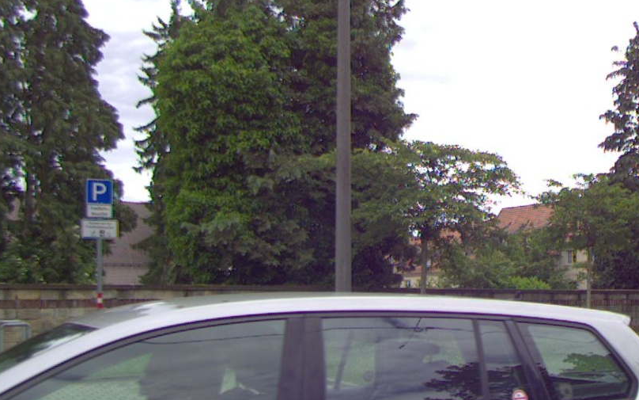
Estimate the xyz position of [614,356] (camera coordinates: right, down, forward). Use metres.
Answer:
(1.21, 0.62, 3.02)

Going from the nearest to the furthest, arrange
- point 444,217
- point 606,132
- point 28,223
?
point 444,217
point 606,132
point 28,223

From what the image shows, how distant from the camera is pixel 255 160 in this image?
59.9 feet

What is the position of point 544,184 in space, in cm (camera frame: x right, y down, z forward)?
(551, -39, 1862)

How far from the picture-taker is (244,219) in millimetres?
17872

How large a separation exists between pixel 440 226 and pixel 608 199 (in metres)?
5.00

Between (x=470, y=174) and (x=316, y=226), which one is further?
(x=316, y=226)

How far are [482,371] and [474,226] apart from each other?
14.2 metres

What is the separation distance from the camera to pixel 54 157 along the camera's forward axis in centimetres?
3762

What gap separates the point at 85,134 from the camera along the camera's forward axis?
35247mm

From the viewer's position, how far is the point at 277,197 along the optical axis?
716 inches

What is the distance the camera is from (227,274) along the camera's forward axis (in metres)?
18.4

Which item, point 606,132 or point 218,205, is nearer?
point 218,205

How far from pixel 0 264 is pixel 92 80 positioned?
9195 millimetres

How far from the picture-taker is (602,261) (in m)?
24.5

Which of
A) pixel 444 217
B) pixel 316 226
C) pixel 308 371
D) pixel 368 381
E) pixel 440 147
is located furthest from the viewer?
pixel 316 226

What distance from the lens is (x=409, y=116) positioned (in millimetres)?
19251

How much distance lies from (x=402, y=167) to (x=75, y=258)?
1977 cm

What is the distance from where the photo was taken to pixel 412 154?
52.5 ft

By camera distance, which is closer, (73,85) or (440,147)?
(440,147)

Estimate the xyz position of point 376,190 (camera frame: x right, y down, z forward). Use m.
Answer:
(1.19, -0.18, 15.99)

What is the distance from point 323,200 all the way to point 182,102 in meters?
3.74

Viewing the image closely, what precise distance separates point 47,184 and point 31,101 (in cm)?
357
